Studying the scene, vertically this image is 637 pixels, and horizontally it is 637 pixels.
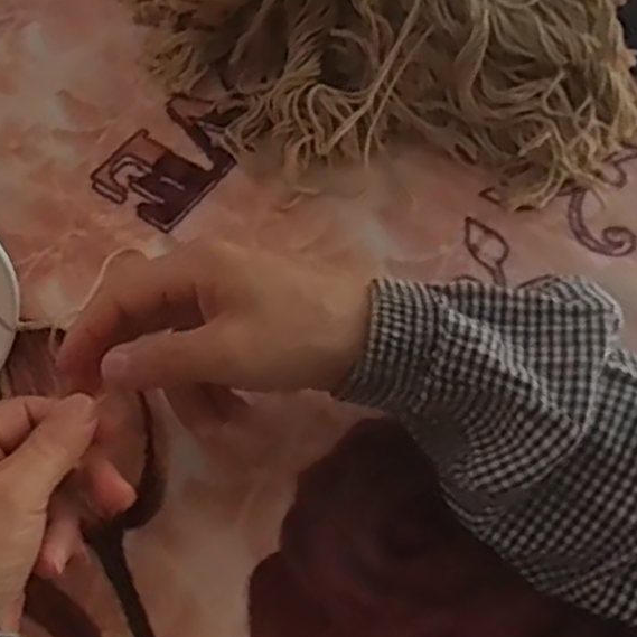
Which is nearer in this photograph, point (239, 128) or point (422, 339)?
point (422, 339)

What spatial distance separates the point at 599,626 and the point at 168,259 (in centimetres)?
23.0

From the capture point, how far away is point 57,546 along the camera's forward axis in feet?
0.99

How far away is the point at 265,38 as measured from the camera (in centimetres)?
48.4

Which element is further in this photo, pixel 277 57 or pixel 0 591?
pixel 277 57

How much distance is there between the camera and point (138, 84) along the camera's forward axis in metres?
0.49

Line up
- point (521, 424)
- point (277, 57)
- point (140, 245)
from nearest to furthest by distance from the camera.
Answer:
point (521, 424) → point (140, 245) → point (277, 57)

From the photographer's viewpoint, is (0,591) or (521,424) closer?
(0,591)

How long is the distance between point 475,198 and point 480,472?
0.611 feet

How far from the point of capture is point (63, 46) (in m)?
0.51

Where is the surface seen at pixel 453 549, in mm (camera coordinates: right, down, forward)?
(56, 101, 369)

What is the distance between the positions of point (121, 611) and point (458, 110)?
31.1cm

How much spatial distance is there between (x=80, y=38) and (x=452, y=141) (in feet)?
0.78

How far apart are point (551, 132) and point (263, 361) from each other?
22.9cm

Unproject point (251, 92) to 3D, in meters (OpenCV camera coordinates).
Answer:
(-0.041, -0.131, 0.485)

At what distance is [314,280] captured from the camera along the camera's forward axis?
0.34 meters

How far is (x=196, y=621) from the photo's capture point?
0.35 metres

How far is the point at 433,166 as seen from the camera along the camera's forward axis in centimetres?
47.3

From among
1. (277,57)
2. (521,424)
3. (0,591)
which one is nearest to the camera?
(0,591)

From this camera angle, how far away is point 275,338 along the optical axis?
318 mm

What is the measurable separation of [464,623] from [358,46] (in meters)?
0.29

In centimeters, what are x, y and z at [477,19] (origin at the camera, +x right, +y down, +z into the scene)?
(7.6, -15.0, 44.3)

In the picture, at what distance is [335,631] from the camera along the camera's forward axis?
350 millimetres
